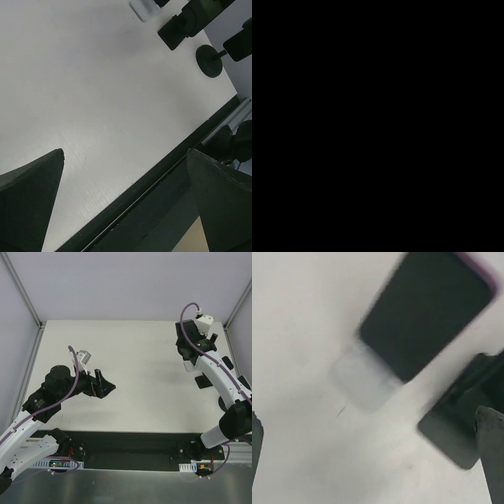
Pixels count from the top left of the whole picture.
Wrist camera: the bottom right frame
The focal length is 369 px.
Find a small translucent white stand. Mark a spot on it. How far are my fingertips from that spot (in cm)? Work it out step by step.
Where the fingertips would meet: pixel (367, 416), depth: about 14.9 cm
Small translucent white stand: pixel (365, 376), depth: about 39.4 cm
Forward = object depth - fingertip depth = 39.4 - 14.9 = 24.5 cm
Right of the fingertips: about -0.4 cm
Down from the fingertips: about -1.4 cm
Straight-line distance = sqrt(forward^2 + right^2 + down^2) = sqrt(24.5^2 + (-0.4)^2 + (-1.4)^2) = 24.5 cm
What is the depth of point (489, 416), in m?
0.13
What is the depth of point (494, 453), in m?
0.13
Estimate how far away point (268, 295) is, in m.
0.41
